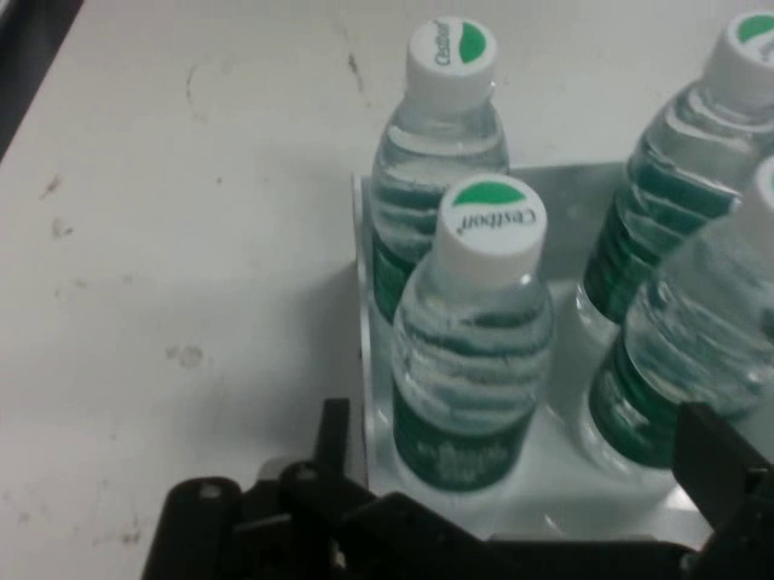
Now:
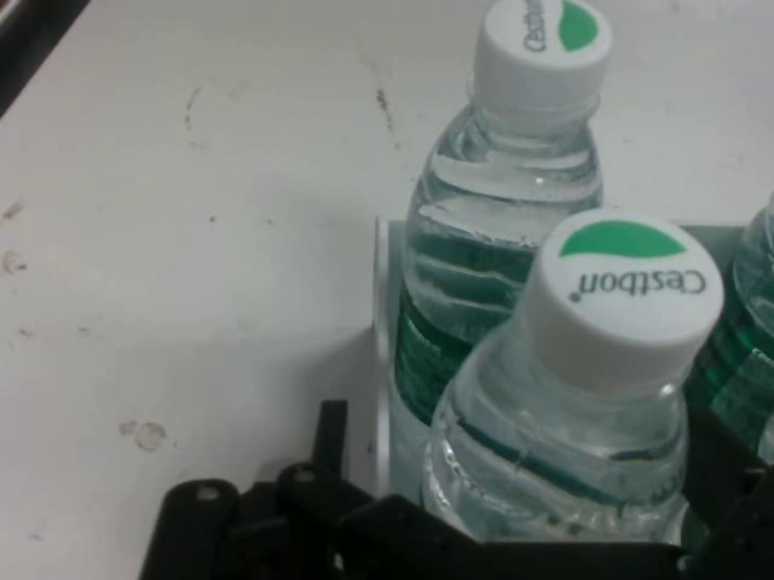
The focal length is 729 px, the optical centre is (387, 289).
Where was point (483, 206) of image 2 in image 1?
[421, 167]
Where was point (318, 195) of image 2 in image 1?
[304, 154]
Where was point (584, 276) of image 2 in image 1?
[465, 217]
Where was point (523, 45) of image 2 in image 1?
[434, 61]
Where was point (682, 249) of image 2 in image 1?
[523, 196]
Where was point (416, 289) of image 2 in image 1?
[382, 229]
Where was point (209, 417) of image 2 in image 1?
[234, 339]
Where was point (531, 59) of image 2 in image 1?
[440, 71]
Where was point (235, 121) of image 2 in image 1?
[228, 93]
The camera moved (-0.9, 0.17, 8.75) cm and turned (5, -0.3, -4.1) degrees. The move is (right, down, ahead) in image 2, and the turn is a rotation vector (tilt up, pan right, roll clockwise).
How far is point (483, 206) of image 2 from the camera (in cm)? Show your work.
In image 1: (421, 167)
Lens distortion: small
Corrected for the turn = (421, 167) rotated by (-5, 0.3, 4.1) degrees = (431, 234)
Disparity in x = 431 - 483 = -52 px
Pixels from centre = 431 - 387 = 44 px
Depth = (focal length * move right - pixels from centre * move ahead) / disparity = (729 * (-0.9) - 44 * 8.75) / (-52) = (-656.1 - 385) / (-52) = -1041.1 / (-52) = 20.0 cm
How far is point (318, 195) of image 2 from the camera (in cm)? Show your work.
In image 1: (304, 154)
Lens distortion: small
Corrected for the turn = (304, 154) rotated by (-5, 0.3, 4.1) degrees = (316, 214)
Disparity in y = 214 - 195 = 19 px
Pixels from centre = 214 - 289 = -75 px
Depth = (focal length * move down - pixels from centre * move ahead) / disparity = (729 * 0.17 - (-75) * 8.75) / 19 = (123.93 - (-656.25)) / 19 = 780.18 / 19 = 41.1 cm
